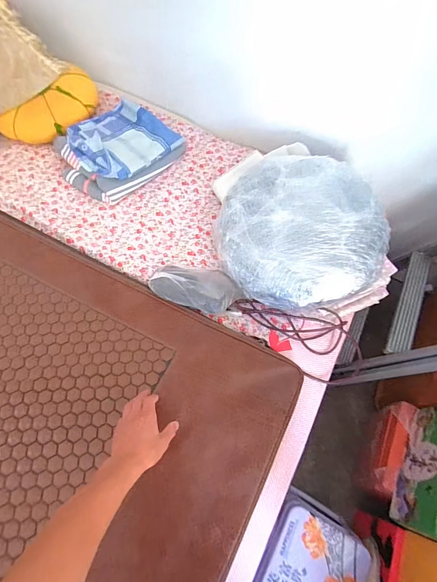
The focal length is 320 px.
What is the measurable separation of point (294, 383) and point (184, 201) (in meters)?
0.663

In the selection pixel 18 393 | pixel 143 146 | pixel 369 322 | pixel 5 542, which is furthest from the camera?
pixel 369 322

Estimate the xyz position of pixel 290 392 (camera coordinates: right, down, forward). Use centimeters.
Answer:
(16.1, 22.9, 70.5)

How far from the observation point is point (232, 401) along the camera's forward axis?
68.9 centimetres

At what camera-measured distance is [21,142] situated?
107.9 cm

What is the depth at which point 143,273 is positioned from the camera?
886 mm

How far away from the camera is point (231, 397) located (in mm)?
692

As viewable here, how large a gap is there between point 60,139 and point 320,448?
1.476 metres

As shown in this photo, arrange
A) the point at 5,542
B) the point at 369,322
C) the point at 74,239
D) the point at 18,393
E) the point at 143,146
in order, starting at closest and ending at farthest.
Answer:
the point at 5,542 → the point at 18,393 → the point at 74,239 → the point at 143,146 → the point at 369,322

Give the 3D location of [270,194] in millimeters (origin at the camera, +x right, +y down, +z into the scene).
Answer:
(135, -251, 829)

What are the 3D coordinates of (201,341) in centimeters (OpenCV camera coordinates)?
(-4.0, 12.1, 74.9)

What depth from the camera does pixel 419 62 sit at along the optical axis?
1225 mm

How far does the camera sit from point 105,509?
1.321 ft

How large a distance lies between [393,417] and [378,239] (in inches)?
24.35

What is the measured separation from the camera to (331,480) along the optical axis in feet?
3.848

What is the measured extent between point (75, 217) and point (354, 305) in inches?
34.05

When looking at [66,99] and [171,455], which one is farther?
[66,99]

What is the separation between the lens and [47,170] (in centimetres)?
105.2

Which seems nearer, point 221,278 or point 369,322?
point 221,278

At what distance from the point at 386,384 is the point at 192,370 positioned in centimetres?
84.6

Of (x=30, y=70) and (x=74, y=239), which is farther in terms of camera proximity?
(x=30, y=70)

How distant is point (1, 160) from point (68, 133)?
0.256 m

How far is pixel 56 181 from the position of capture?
102.8 cm
